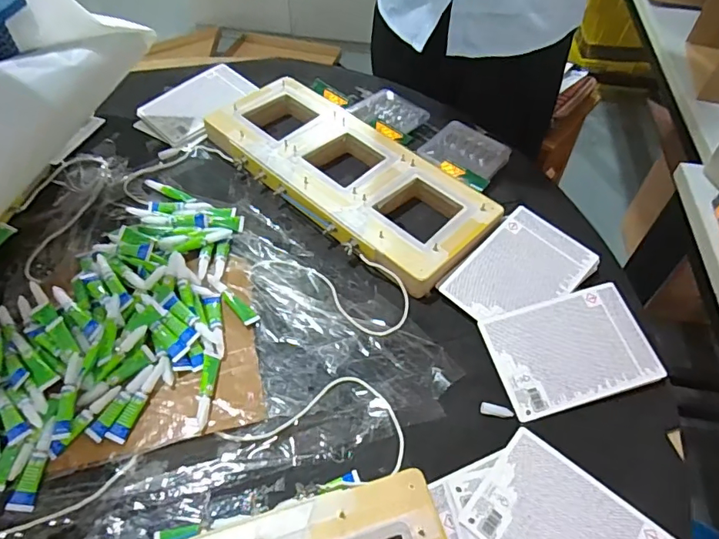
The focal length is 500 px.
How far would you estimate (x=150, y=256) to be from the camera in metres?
0.579

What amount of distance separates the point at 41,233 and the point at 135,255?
16.2 centimetres

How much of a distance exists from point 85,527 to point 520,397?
42.4cm

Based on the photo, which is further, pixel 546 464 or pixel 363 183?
pixel 363 183

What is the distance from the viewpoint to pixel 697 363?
1.424 m

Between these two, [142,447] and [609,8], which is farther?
[609,8]

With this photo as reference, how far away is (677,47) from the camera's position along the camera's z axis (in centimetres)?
99.8

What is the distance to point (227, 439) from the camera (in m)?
0.483

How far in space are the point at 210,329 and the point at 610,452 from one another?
1.410ft

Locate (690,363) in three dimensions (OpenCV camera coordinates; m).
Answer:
(0.960, 0.271, 1.441)

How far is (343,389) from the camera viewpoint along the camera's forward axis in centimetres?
52.0

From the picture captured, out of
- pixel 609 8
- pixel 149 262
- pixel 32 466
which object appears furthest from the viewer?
pixel 609 8

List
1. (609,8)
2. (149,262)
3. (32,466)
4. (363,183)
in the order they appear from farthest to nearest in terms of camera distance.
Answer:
(609,8), (363,183), (149,262), (32,466)

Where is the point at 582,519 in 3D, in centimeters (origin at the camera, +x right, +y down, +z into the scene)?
(19.5, 21.9, 43.6)

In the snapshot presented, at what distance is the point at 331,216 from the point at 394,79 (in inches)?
15.65

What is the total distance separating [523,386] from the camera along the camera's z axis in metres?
0.518

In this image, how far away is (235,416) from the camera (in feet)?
1.620

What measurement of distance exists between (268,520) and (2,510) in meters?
0.240

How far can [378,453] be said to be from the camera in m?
0.482

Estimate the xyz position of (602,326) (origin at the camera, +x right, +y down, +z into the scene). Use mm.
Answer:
(268, 62, 548)

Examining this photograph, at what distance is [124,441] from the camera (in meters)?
0.474

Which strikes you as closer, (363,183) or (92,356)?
(92,356)

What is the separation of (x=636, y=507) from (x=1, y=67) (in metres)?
0.763
